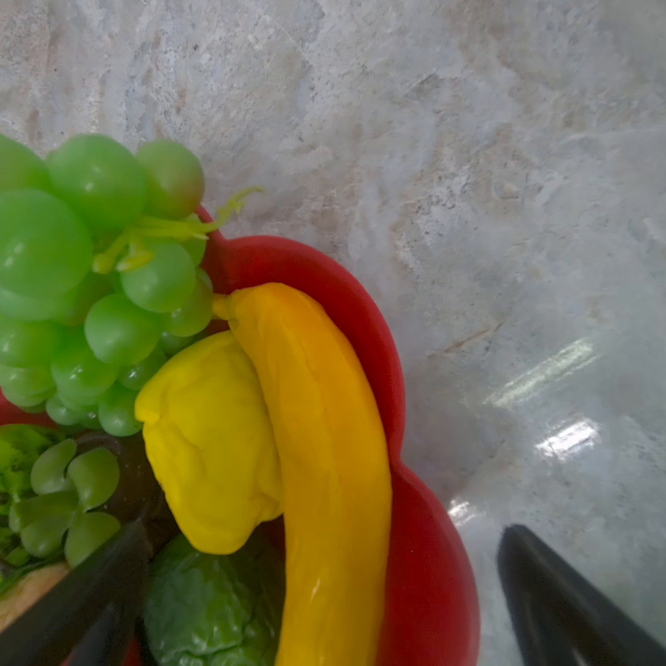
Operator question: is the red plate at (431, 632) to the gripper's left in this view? No
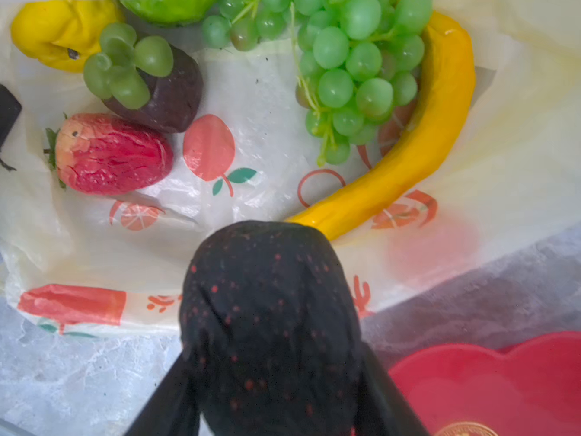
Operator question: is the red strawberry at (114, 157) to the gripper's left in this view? Yes
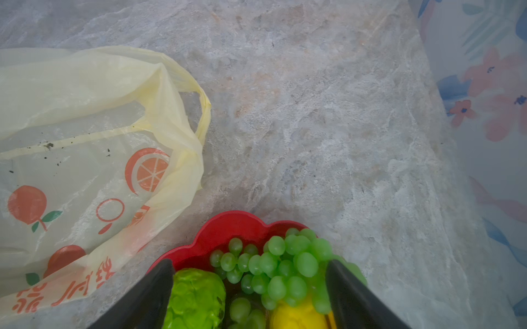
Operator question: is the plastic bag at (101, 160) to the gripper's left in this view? Yes
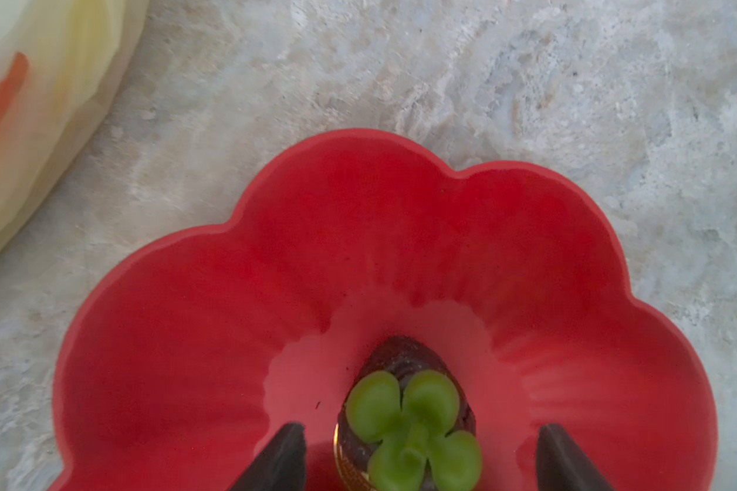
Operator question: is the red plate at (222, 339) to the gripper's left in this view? Yes
